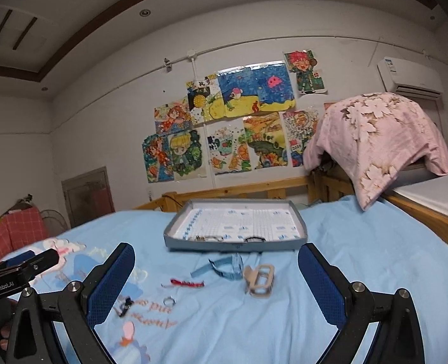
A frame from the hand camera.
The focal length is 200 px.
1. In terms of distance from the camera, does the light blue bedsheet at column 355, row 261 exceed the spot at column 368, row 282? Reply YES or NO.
YES
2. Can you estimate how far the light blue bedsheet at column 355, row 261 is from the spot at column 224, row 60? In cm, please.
147.1
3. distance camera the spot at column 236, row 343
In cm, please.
18.1
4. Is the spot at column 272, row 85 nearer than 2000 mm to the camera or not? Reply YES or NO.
YES
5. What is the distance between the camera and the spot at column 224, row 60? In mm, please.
1264
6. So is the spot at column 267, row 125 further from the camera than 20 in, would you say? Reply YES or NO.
YES
